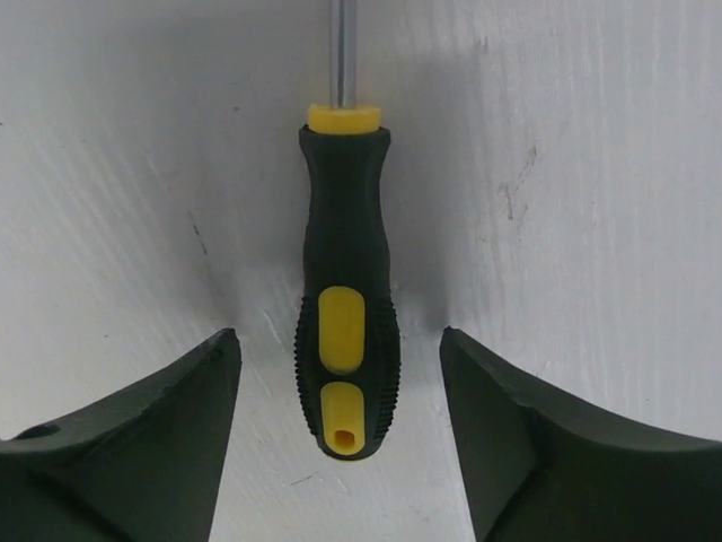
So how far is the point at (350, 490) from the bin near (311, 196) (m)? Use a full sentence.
No bin in view, so I can't say.
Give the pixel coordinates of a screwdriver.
(345, 305)
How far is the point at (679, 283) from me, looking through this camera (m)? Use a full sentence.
The z-distance from the camera to the point at (679, 283) is 0.148 metres.
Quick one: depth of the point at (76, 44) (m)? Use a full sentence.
The point at (76, 44) is at a depth of 0.110 metres.
